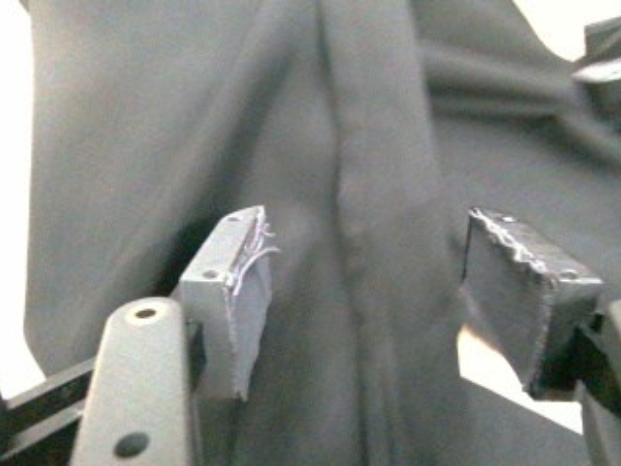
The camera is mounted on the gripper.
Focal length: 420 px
<question>Could you estimate how far the fabric ridge near x=352, y=195 is from the camera?
A. 14 cm
B. 28 cm</question>
<answer>A</answer>
<question>Which is nearer in depth, the point at x=338, y=412 or the point at x=424, y=282?
A. the point at x=424, y=282
B. the point at x=338, y=412</question>
<answer>B</answer>
<question>The point at x=606, y=210 and the point at x=181, y=222: which of them is farther from the lens?
A. the point at x=606, y=210
B. the point at x=181, y=222</question>
<answer>A</answer>
<question>So how far away from us is the point at x=32, y=437 in this picture?
A. 6 cm
B. 1 cm
C. 3 cm</question>
<answer>A</answer>
<question>How far into the scene is the point at x=175, y=144, counting from the camera?
A. 9 cm
B. 23 cm
C. 14 cm</question>
<answer>C</answer>
<question>Please report the distance between the lens and the point at x=455, y=284.
A. 13 cm
B. 7 cm</question>
<answer>A</answer>
